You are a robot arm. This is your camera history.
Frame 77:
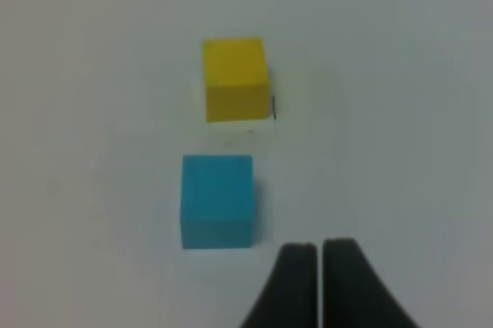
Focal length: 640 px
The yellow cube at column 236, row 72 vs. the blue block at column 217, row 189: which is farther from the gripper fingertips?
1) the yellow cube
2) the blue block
1)
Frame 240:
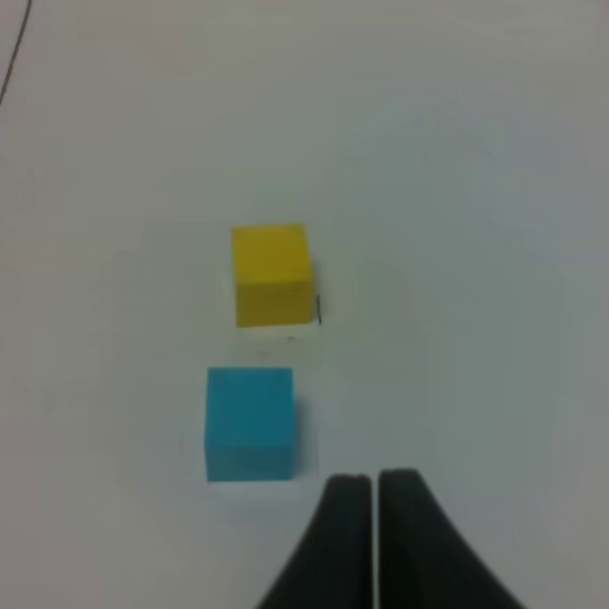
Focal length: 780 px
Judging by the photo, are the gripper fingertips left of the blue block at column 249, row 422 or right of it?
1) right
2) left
1)
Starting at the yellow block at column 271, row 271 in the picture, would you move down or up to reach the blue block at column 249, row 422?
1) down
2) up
1)
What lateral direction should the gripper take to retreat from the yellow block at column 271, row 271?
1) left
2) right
2)
